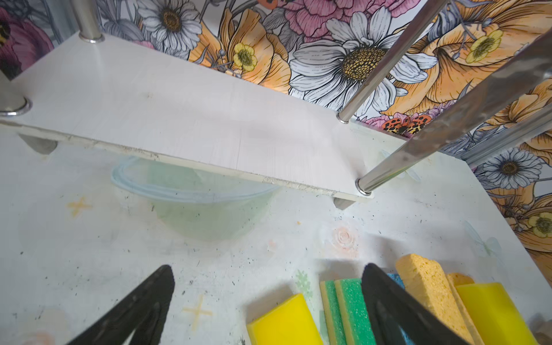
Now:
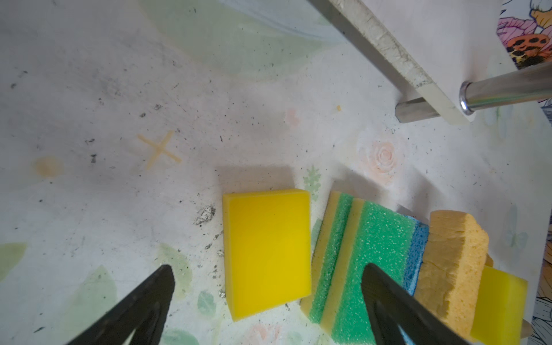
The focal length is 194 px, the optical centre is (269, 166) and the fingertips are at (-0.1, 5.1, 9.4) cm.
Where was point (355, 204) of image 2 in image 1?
[336, 285]
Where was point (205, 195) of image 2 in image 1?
[235, 331]
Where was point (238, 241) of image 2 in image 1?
out of view
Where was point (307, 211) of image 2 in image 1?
[306, 309]
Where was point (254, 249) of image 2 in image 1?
out of view
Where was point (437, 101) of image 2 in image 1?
[347, 197]
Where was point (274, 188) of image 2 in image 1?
[279, 301]
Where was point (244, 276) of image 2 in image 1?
out of view
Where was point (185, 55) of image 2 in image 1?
[200, 242]
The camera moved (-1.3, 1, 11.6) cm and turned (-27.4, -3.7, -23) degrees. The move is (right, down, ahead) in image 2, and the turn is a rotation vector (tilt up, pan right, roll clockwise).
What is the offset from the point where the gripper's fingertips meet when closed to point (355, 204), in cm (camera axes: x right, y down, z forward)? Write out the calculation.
Match in image 1: (336, 285)
Lens distortion: small, but non-square pixels can throw off triangulation
Estimated depth: about 18.6 cm
Right of the camera: about 8.3 cm
Down from the camera: about 3.4 cm
From the fingertips = (right, down, depth) - fingertips = (8.3, 3.4, 18.6) - (-0.1, 5.1, 9.4) = (8.4, -1.7, 9.2) cm
Would the fingertips close on that exact spot? no
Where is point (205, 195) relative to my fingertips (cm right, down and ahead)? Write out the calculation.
Match in image 1: (235, 331)
Lens distortion: small, but non-square pixels can throw off triangulation
Estimated depth: about 16.0 cm
Right of the camera: about -5.2 cm
Down from the camera: about 2.2 cm
From the fingertips = (right, down, depth) - fingertips = (-5.2, 2.2, 16.0) - (-0.1, 5.1, 9.4) = (-5.1, -2.9, 6.6) cm
Would the fingertips close on that exact spot? no
